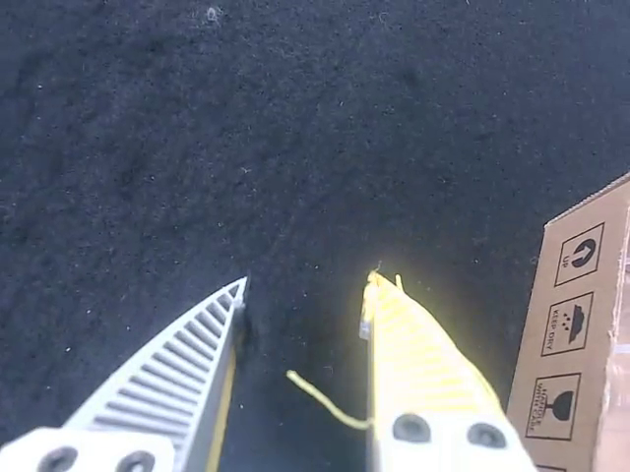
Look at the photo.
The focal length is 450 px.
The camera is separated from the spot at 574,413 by 0.14 m.
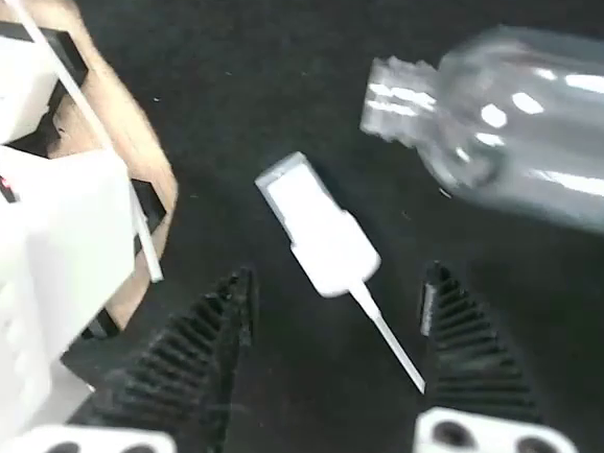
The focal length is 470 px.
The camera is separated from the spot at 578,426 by 0.19 m.
